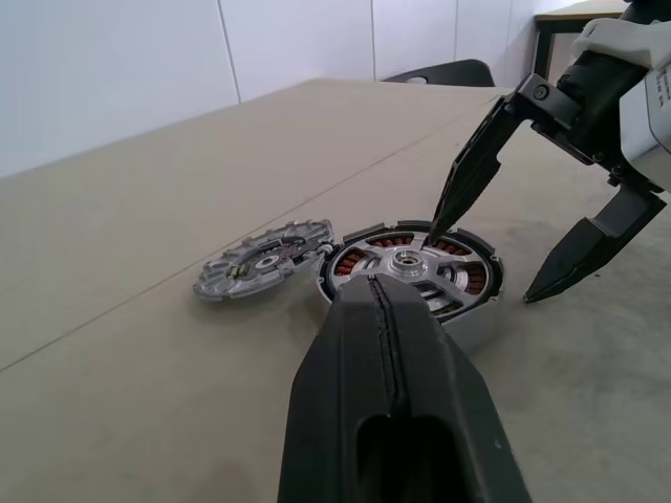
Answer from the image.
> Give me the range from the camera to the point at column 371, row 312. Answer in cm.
7.4
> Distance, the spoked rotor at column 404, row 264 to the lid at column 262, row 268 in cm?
8.9
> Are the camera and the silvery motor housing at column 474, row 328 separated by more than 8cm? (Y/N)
Y
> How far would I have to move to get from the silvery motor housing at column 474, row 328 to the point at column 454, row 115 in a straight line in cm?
40.8
